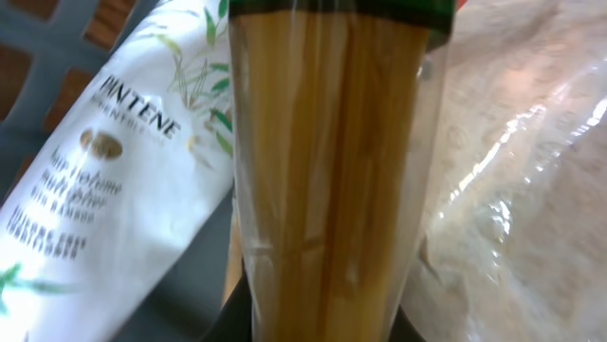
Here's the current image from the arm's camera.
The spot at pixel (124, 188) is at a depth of 114 millimetres.
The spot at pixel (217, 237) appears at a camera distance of 136 millimetres.
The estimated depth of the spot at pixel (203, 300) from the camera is 138 millimetres.
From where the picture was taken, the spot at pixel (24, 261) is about 109 millimetres away.
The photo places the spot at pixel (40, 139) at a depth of 111 millimetres.
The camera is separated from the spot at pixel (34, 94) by 102 millimetres.
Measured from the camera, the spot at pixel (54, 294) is 111 millimetres away.
